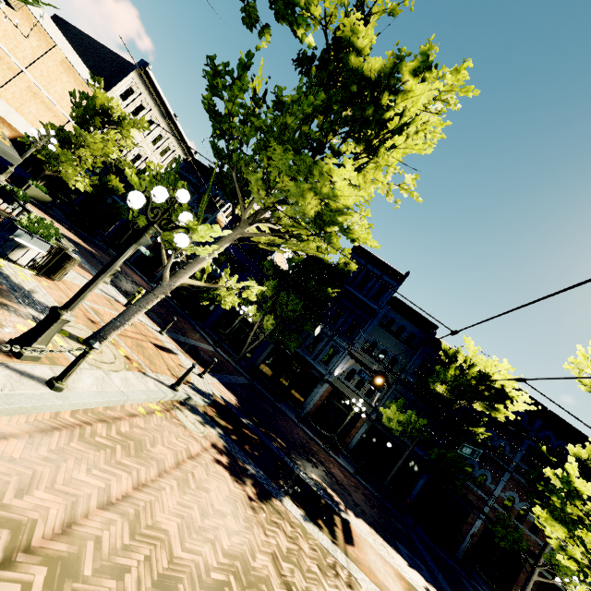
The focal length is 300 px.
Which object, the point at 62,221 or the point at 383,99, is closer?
the point at 383,99

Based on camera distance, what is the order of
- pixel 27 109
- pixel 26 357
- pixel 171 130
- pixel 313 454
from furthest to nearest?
pixel 171 130
pixel 27 109
pixel 313 454
pixel 26 357

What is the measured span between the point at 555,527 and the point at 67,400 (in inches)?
426

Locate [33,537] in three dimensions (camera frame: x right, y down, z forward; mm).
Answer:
(-2433, 2253, 2746)

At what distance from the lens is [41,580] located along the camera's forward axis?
2.52m

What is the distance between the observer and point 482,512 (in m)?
19.9

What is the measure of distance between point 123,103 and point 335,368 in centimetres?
2908

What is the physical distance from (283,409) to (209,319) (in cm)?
1052

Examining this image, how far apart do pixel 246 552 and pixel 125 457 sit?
246 centimetres

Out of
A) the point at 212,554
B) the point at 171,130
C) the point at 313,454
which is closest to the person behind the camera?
the point at 212,554

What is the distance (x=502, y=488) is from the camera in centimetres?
2041

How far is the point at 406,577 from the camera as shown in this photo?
923 cm

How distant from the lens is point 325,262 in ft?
70.7

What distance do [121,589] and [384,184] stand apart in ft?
24.3

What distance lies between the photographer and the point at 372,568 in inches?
311

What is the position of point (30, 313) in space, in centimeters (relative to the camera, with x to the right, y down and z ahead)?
(-529, 36, 589)

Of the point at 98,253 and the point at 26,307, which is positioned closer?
the point at 26,307

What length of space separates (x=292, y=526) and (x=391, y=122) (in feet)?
29.2

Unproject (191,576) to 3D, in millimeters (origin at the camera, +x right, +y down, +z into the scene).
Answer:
(-1276, 3453, 3629)

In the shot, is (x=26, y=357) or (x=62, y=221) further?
(x=62, y=221)

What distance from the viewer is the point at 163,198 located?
484 cm

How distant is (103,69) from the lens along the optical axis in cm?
2642

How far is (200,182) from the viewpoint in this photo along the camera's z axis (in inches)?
1105
